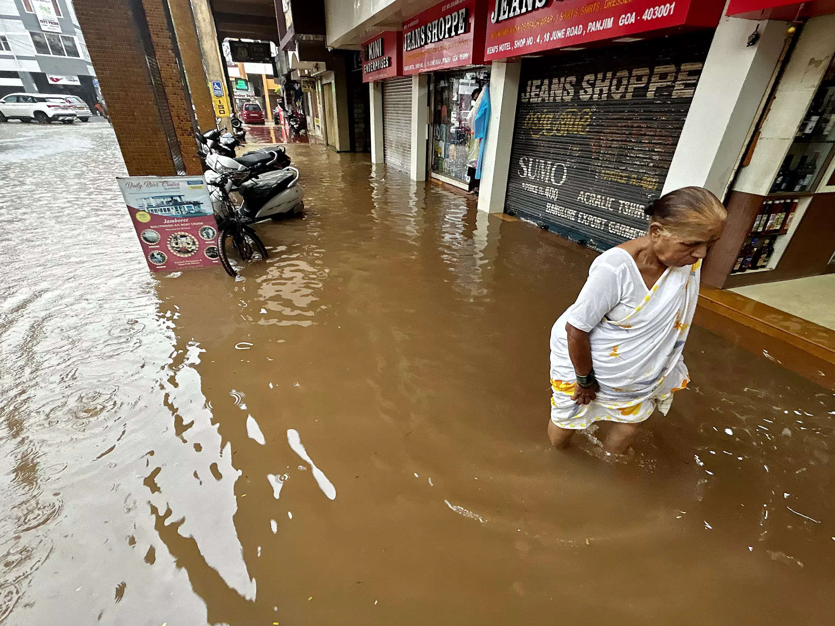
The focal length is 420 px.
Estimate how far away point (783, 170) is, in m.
4.000
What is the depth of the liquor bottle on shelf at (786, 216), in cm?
435.9
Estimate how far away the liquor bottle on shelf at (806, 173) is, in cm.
410.9
